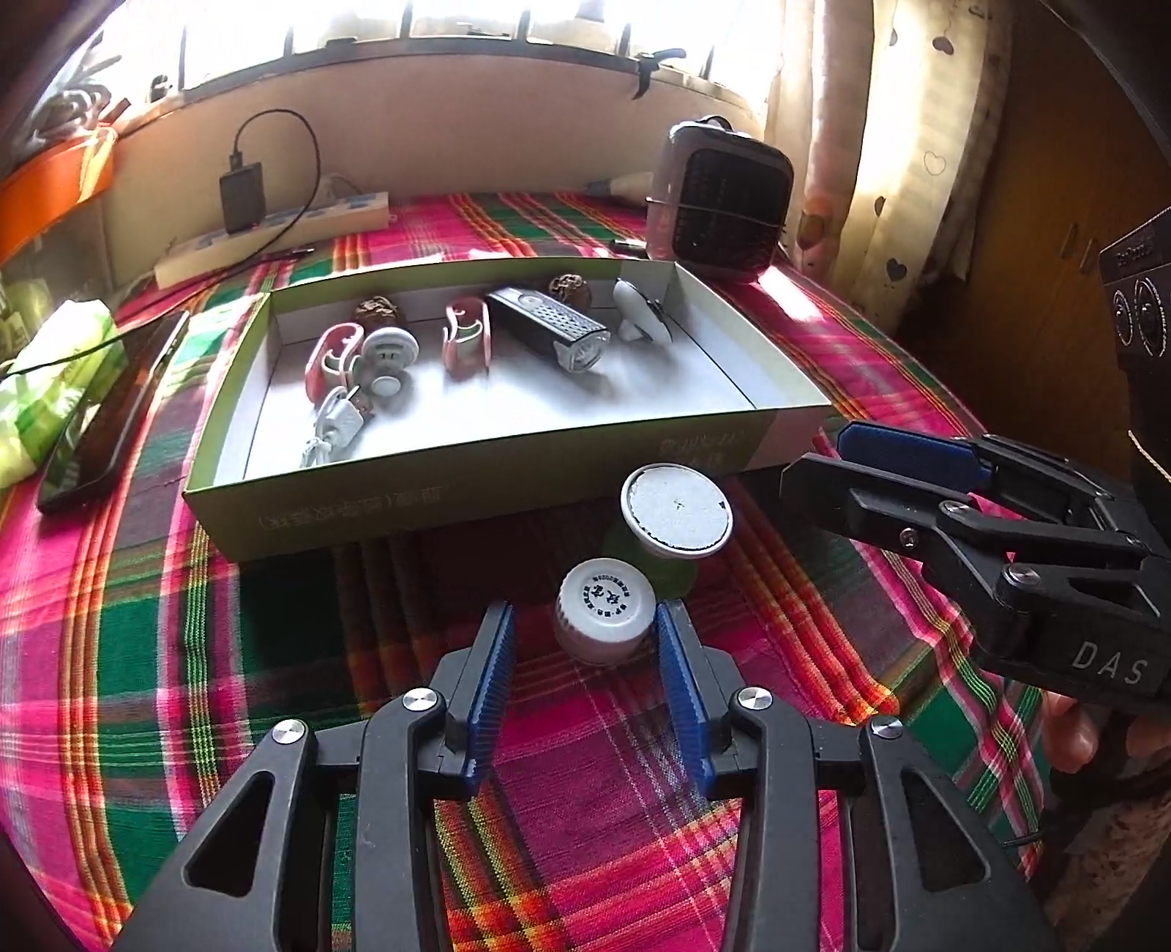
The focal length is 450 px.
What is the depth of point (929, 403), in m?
0.290
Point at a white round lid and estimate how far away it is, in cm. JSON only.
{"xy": [674, 511], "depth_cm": 12.6}
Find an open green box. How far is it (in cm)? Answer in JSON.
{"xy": [469, 499], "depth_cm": 13.6}
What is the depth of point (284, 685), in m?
0.102
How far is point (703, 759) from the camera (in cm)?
6.7
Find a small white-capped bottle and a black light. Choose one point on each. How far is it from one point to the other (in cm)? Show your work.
Small white-capped bottle: at (603, 610), depth ~ 11.7 cm
Black light: at (557, 328), depth ~ 19.8 cm
Gap across the image ~ 10.9 cm
Depth gap = 19.8 - 11.7 = 8.1 cm
Straight-line distance = sqrt(gap across the image**2 + depth gap**2) = sqrt(10.9**2 + 8.1**2) = 13.6 cm
